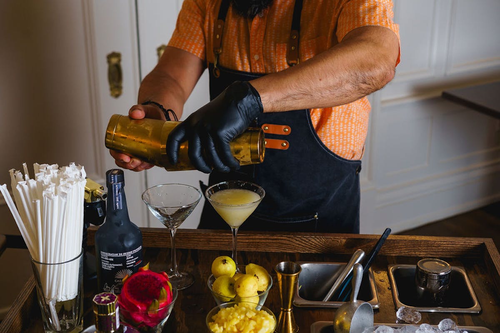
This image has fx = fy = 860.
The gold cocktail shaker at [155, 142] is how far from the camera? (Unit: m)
1.48
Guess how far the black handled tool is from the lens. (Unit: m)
1.56
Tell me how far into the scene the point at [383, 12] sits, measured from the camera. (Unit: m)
1.61
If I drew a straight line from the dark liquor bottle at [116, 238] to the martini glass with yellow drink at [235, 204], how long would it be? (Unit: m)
0.22
